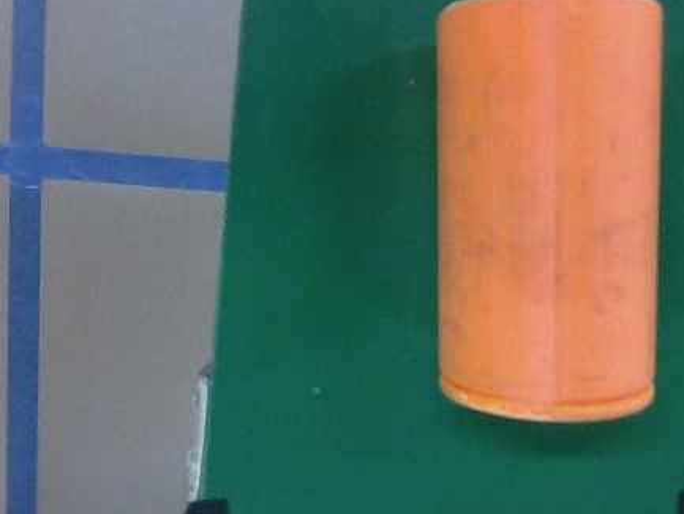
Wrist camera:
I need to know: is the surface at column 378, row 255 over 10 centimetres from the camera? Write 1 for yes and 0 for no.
1
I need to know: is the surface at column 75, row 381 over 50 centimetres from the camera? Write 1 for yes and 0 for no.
0
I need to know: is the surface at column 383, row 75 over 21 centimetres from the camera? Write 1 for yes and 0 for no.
0
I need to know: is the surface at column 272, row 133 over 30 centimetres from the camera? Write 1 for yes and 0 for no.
0
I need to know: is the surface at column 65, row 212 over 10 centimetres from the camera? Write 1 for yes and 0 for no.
1
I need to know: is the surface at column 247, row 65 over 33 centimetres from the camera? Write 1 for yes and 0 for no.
0
